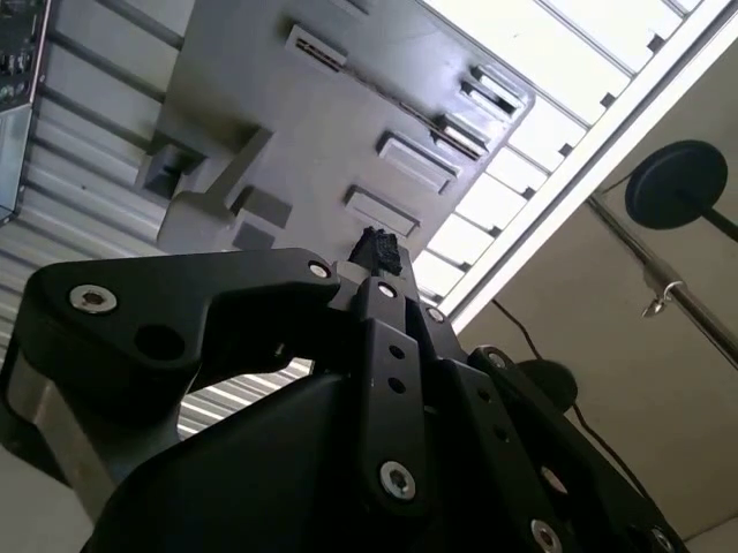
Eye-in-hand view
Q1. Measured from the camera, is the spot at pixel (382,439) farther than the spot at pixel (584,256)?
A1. no

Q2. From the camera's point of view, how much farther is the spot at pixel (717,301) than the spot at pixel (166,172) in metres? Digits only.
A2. 1.054

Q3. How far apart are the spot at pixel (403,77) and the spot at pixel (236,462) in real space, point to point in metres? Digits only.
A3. 0.284

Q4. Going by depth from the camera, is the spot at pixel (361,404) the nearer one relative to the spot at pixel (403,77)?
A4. yes

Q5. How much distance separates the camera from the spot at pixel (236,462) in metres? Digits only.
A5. 0.062

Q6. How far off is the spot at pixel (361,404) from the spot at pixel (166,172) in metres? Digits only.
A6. 0.299

